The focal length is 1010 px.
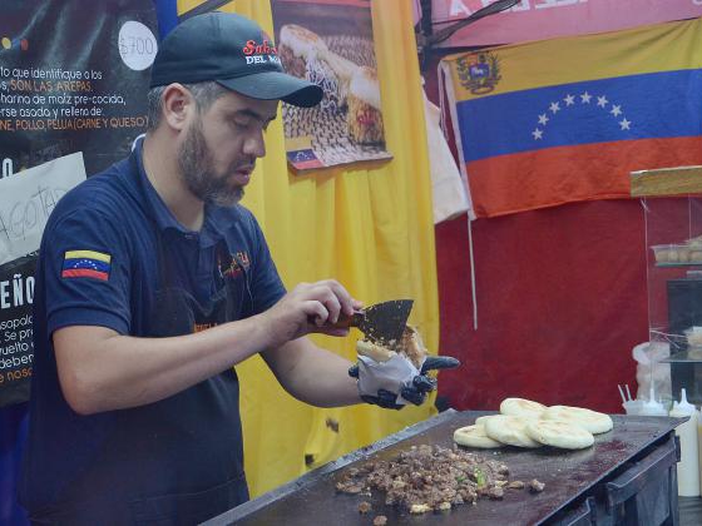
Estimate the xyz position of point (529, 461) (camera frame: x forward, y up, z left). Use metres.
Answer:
(2.73, -0.53, -0.48)

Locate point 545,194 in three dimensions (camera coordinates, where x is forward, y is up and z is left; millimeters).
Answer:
(6252, 419, -1192)

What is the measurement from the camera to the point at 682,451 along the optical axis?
148 inches

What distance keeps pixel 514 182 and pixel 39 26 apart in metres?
3.74

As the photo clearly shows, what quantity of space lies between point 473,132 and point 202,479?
432 centimetres

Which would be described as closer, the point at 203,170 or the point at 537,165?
the point at 203,170

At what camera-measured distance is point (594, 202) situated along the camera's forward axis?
20.1ft

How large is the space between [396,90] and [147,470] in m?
3.46

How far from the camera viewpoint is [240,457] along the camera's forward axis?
8.47ft

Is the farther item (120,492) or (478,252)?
(478,252)

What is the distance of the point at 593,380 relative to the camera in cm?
625

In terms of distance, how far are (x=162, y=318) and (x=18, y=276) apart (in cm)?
94

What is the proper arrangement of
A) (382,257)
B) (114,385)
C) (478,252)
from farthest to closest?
(478,252) > (382,257) > (114,385)

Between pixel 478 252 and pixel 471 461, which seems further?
pixel 478 252

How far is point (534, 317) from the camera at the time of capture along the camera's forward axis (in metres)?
6.44

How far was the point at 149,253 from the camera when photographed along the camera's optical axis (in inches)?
92.3

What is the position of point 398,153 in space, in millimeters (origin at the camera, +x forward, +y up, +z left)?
(5427, 588, -251)

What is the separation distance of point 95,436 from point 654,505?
157 centimetres

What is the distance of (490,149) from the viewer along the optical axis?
633 centimetres

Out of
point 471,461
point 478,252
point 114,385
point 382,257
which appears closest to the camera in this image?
point 114,385

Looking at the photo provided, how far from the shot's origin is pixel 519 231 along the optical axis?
641 centimetres

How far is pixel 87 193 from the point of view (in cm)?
228

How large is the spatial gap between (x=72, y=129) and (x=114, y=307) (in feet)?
4.34
